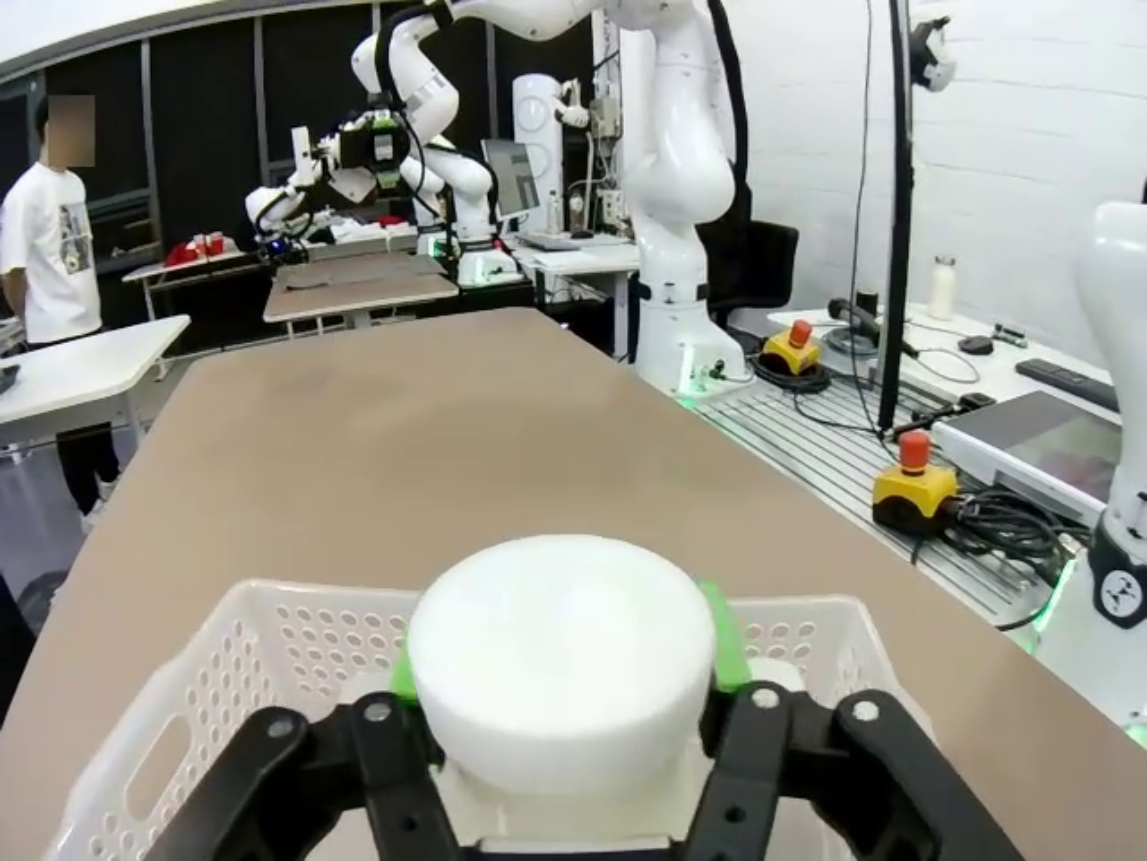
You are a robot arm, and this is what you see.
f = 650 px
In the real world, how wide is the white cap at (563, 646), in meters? 0.047
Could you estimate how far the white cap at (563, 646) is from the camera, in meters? 0.099
